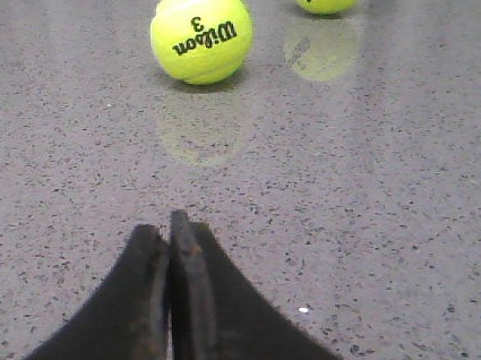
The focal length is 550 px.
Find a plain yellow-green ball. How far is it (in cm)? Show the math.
Pixel: (200, 30)
Endpoints: (151, 32), (251, 32)
Size in the image = 251 - 151 = 100 px
Physical size ≈ 6.5 cm
Distance = focal length × physical size / size in the image = 550 × 6.5 / 100 = 35.8 cm
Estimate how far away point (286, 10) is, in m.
0.534
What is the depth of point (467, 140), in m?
0.294
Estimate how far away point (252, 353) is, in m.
0.071
